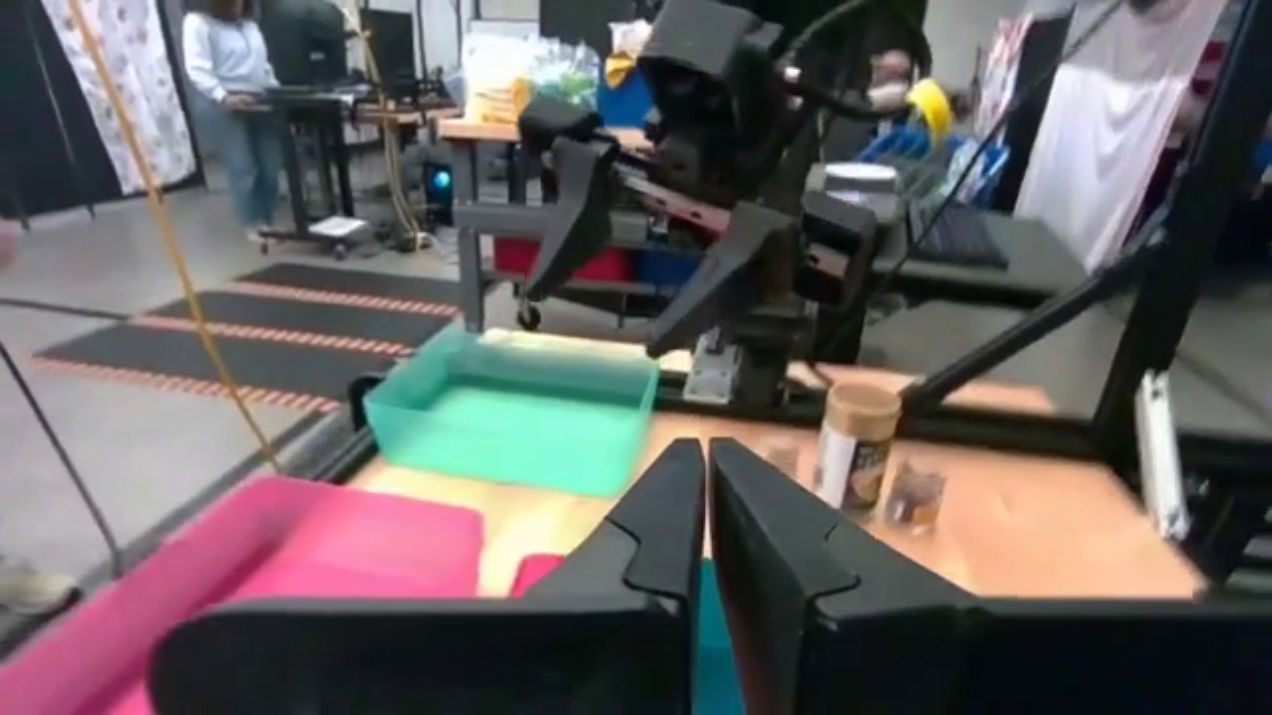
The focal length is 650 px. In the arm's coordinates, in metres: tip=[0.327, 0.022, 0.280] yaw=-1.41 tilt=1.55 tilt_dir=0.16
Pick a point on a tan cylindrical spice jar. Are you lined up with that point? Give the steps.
Tan cylindrical spice jar: pixel (863, 408)
Going straight down, the gripper lands: below the picture
Offset right in the picture ~ 0.173 m
Offset up in the picture ~ 0.378 m
Picture right, in the arm's axes = (cos(yaw), sin(yaw)) = (cos(-1.41), sin(-1.41)) = (0.160, -0.987)
Picture up, in the arm's axes = (-sin(yaw), cos(yaw)) = (0.987, 0.160)
Move = offset right * picture right + offset up * picture up = 0.173 * (0.160, -0.987) + 0.378 * (0.987, 0.160) = (0.401, -0.110) m
New position = tip + move = (0.327, 0.022) + (0.401, -0.110) = (0.728, -0.088) m
Length of the move = sqrt(0.401**2 + (-0.110)**2) = 0.416 m
Lined up (within 0.02 m)? 0.416 >= 0.02, so no
